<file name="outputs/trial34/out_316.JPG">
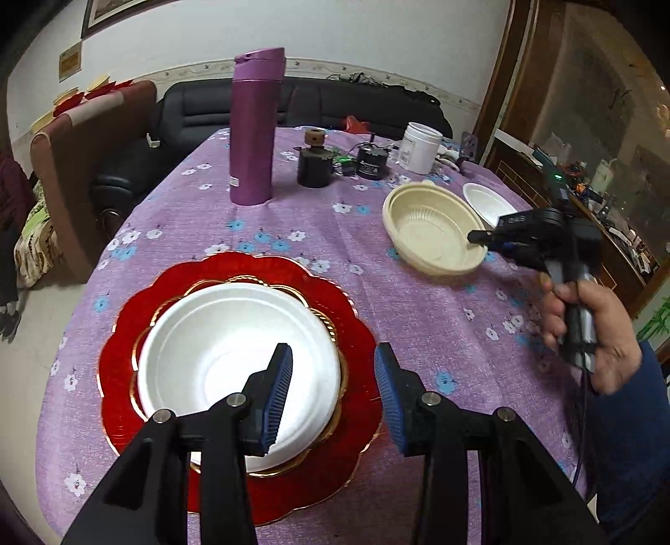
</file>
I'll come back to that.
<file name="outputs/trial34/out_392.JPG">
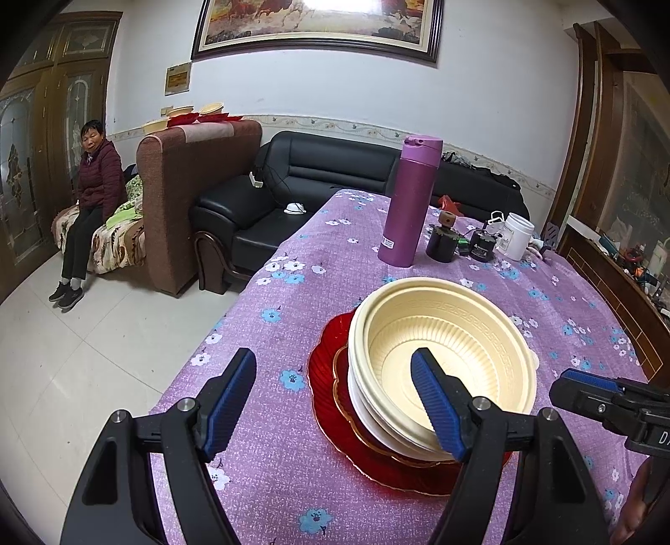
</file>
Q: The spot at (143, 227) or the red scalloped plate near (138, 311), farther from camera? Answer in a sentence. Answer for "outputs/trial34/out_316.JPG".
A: The spot at (143, 227) lies farther out.
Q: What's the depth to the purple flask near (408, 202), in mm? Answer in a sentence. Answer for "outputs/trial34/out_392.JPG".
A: The camera is 375 millimetres from the purple flask near (408, 202).
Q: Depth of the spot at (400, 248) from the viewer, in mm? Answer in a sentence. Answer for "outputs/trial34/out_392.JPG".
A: It's roughly 409 millimetres from the lens.
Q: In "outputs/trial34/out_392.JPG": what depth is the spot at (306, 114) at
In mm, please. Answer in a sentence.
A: It's about 1562 millimetres away.
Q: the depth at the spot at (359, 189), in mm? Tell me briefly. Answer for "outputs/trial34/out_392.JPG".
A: Somewhere near 1510 millimetres.
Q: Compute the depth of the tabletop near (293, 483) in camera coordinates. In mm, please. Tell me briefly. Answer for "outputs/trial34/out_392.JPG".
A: About 144 millimetres from the camera.
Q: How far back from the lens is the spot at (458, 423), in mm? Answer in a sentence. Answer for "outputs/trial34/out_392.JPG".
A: That's 64 millimetres.
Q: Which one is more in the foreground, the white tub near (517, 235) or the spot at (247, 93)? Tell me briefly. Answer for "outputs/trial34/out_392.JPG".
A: The white tub near (517, 235).
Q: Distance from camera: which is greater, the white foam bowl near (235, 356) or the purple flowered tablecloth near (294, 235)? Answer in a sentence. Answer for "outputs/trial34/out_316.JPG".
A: The more distant is the purple flowered tablecloth.
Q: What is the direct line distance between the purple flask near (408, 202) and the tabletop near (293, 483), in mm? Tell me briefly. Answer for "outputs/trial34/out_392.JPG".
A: Somewhere around 384 millimetres.
